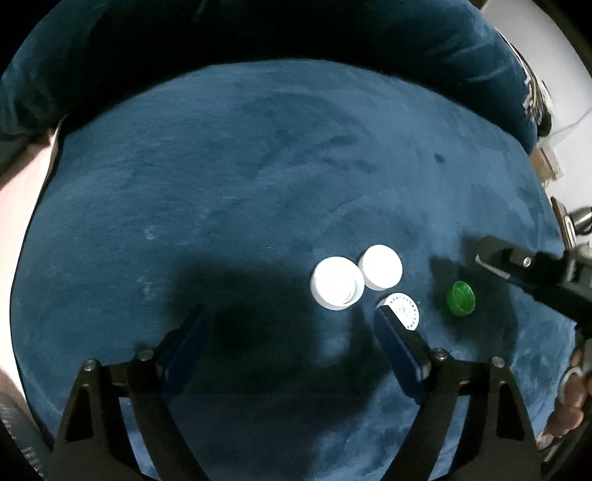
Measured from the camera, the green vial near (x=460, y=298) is 14.7 cm away.
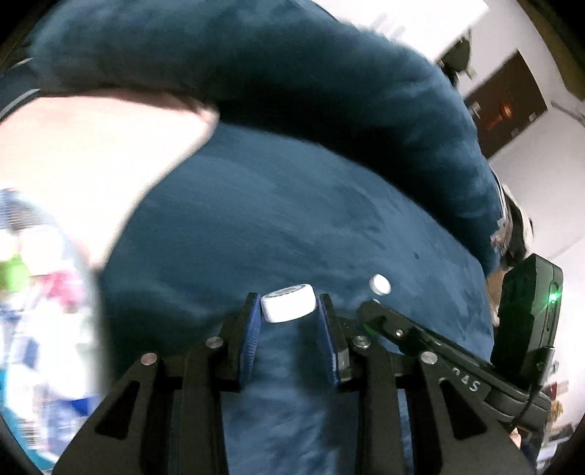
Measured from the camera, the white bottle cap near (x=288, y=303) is 11.1 cm away.
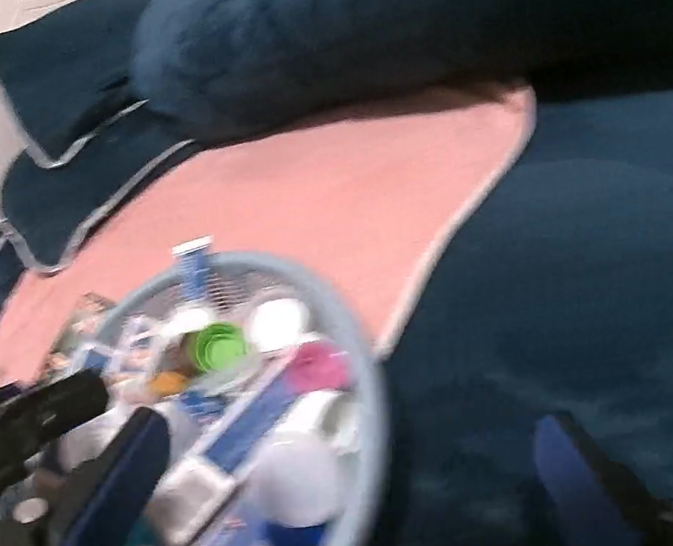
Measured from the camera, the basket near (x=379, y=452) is 16.8 cm away.
